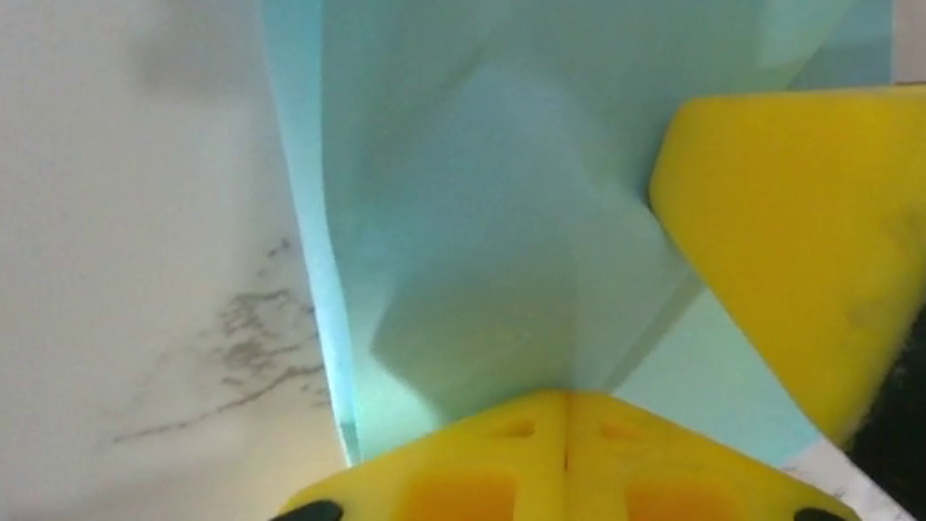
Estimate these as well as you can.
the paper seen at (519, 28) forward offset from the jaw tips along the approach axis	0.3 inches
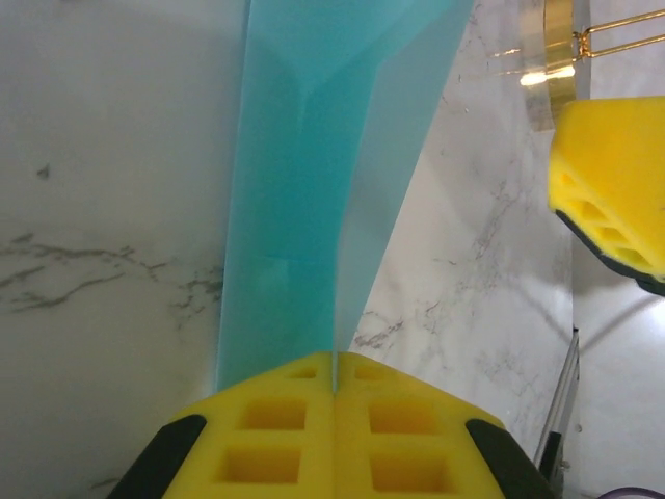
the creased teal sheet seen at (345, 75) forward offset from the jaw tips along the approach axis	1.9 inches
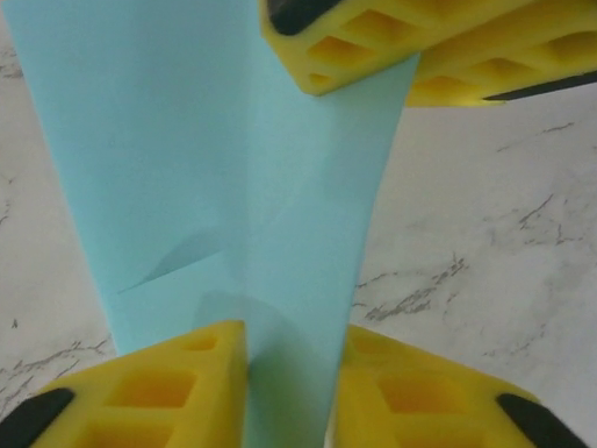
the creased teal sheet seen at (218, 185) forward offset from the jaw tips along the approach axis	1.5 inches
